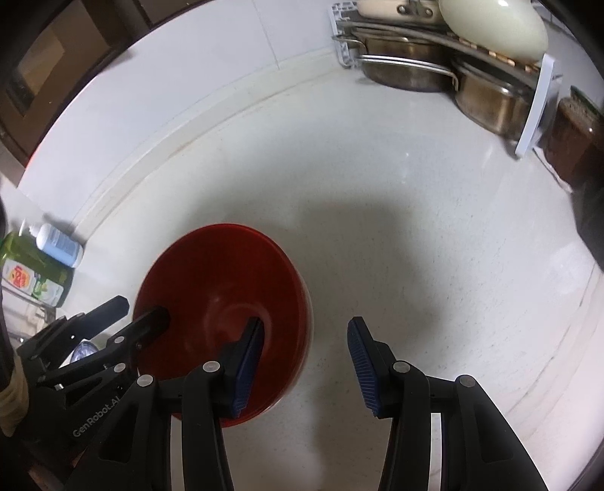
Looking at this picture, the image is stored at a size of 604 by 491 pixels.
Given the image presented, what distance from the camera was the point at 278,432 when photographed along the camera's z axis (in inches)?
5.52

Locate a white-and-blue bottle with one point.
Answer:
(60,242)

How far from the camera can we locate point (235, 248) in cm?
14.7

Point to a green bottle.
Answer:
(30,276)

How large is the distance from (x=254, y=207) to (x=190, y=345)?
0.152 metres

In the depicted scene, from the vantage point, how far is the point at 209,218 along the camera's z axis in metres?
0.250

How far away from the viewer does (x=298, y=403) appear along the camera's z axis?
0.148m

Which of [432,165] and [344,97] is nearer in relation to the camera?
[432,165]

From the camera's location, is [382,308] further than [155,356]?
Yes

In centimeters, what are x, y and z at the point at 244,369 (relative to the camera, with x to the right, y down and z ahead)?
(-2.3, 4.2, 7.9)

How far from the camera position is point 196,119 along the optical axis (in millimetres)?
327

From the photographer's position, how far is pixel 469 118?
0.232 meters

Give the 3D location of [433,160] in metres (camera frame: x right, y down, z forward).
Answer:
(0.141, -0.108, 0.212)

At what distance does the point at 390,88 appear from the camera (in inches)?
11.66

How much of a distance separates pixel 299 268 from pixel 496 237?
187 mm

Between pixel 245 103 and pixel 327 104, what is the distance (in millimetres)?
156

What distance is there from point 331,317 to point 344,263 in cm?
4.6

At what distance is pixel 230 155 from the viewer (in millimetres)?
296

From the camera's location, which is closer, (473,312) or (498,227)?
(473,312)
